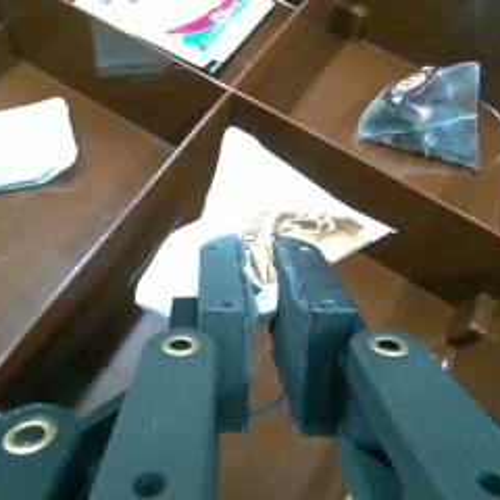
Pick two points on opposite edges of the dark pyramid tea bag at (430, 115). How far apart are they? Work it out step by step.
Real span ≈ 5.0 cm
Endpoints: (363, 115), (478, 115)
Apparent span = 478 - 363 = 115 px
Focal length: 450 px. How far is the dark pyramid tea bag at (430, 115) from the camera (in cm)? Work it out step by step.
Distance from the camera = focal length · real span / apparent span = 450 · 5.0 / 115 = 19.6 cm
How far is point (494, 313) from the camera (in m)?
0.165
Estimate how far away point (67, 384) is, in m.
0.157
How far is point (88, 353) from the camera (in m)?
0.163
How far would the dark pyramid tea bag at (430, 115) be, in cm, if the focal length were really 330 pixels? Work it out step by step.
Distance from the camera = focal length · real span / apparent span = 330 · 5.0 / 115 = 14.3 cm
